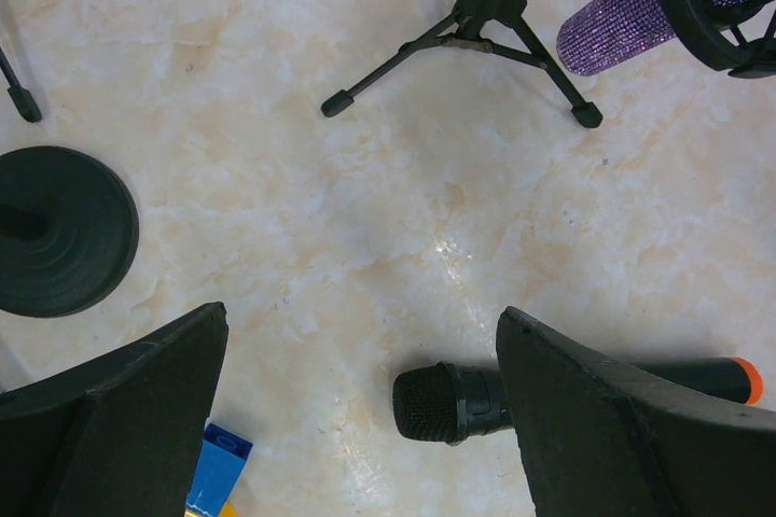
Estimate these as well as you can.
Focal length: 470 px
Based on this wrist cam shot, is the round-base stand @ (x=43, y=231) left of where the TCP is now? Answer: Yes.
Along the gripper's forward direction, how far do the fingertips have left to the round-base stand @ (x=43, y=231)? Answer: 112 millimeters.
